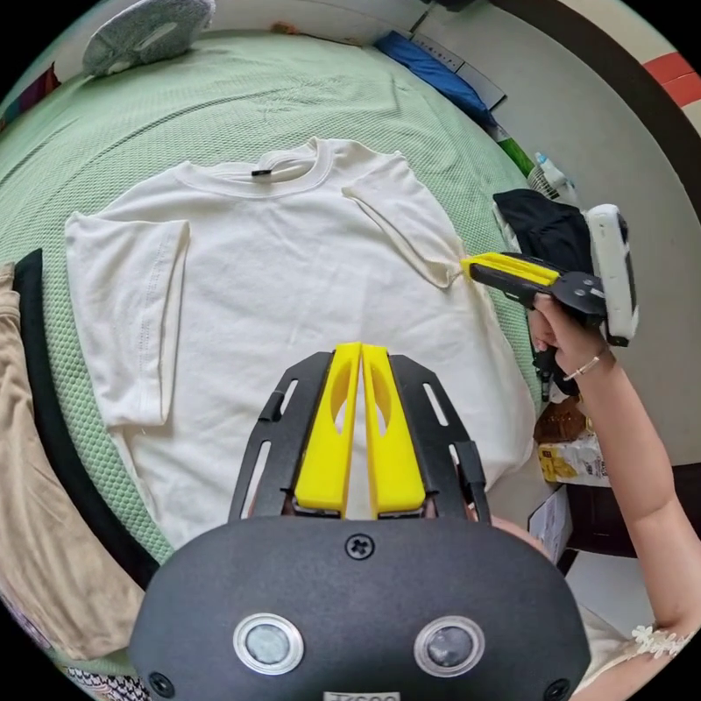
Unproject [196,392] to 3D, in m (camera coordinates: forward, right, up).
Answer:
(0.208, -0.148, -0.039)

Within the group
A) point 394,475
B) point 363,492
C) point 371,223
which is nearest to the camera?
point 394,475

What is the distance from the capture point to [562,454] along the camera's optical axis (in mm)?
1066

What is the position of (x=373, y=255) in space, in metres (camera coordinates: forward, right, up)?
(0.307, 0.029, 0.124)

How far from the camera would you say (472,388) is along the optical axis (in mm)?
323

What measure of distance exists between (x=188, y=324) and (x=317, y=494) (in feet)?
0.743

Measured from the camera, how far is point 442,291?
334 mm

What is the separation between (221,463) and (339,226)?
304 mm

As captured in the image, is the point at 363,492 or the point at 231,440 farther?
the point at 363,492

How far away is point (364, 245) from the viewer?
305mm

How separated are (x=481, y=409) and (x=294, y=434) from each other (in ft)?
1.073

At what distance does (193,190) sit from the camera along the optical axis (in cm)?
23.6

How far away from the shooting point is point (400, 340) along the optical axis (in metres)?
0.294

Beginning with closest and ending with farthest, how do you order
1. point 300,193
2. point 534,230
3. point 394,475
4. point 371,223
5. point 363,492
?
point 394,475, point 363,492, point 300,193, point 371,223, point 534,230

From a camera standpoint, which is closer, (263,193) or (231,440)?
(231,440)

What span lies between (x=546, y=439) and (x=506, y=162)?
151.2cm

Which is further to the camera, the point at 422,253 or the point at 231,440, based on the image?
the point at 422,253

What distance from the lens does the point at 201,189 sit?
0.239 metres

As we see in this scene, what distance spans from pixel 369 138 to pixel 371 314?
38.2 centimetres

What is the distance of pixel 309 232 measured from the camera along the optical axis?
0.281m

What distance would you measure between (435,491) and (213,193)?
0.358 metres

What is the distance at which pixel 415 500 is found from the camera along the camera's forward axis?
6.0 cm

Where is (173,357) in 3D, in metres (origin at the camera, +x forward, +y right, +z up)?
(0.205, -0.172, -0.005)
